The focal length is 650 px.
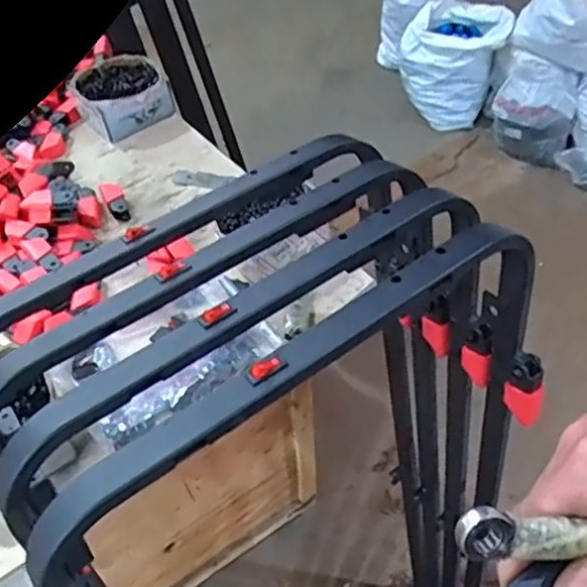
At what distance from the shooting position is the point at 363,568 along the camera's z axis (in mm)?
1371

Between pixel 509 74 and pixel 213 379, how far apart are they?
2.102 meters

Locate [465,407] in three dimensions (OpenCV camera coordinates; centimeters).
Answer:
(21.7, 14.4, 81.7)

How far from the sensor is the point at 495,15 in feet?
8.531

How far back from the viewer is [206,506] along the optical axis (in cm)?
113.1

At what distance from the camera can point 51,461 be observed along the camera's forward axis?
748 mm

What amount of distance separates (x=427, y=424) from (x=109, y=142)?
780 mm

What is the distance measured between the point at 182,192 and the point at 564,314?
3.969 ft

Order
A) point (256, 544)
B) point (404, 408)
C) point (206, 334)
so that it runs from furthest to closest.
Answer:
1. point (256, 544)
2. point (404, 408)
3. point (206, 334)

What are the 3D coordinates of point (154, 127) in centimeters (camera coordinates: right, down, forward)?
(-27.2, -32.4, 126.0)

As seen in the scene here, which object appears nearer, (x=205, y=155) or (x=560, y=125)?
(x=205, y=155)

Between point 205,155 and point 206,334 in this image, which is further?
point 205,155

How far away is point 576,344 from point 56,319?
1.457 meters

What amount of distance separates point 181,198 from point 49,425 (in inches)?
26.22

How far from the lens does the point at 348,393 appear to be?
1670 mm

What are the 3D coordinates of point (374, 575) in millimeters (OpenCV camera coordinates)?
(170, 593, 1360)

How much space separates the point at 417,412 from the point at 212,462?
38.5 centimetres

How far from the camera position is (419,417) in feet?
3.055

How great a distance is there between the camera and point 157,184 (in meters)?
1.130

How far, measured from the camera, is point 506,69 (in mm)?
2478

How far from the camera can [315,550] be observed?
4.690ft

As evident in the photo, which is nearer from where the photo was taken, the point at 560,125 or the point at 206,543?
the point at 206,543

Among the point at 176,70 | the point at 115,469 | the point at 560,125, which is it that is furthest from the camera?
the point at 560,125
